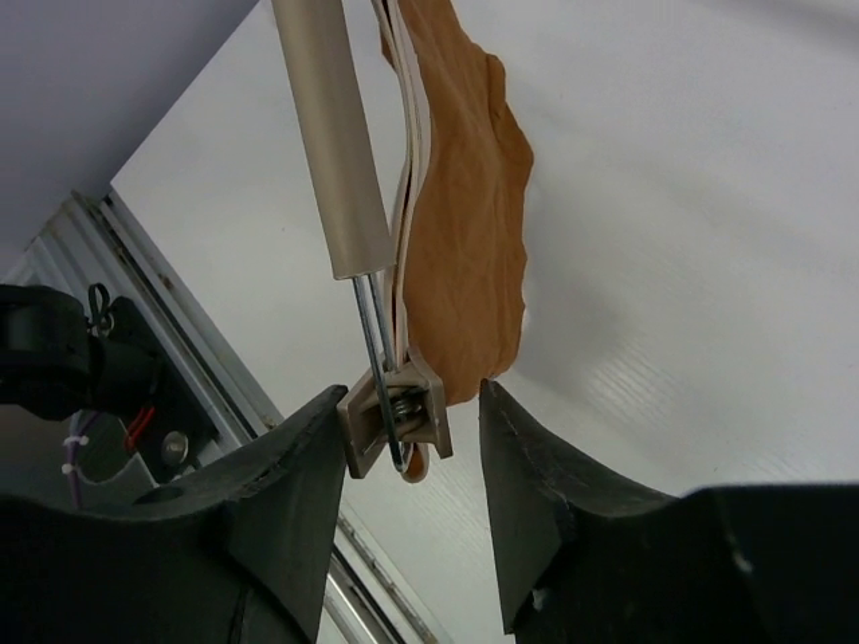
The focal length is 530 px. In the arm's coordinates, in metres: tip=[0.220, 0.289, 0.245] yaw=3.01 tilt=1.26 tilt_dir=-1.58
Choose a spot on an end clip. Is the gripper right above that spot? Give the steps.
End clip: at (400, 415)
Where the gripper would land: (413, 394)
Error right in the picture ≈ -0.001 m
Error up in the picture ≈ -0.007 m
Picture right, in the arm's axes = (cos(yaw), sin(yaw)) = (cos(3.01), sin(3.01)) = (-0.991, 0.131)
Picture up, in the arm's axes = (-sin(yaw), cos(yaw)) = (-0.131, -0.991)
Move = error right × picture right + error up × picture up = -0.001 × (-0.991, 0.131) + (-0.007) × (-0.131, -0.991) = (0.002, 0.007) m
Target = tip + move = (0.220, 0.289) + (0.002, 0.007) = (0.222, 0.296) m
Distance to move = √(0.002² + 0.007²) = 0.007 m
Lined up (within 0.02 m)? 0.007 < 0.02, so yes
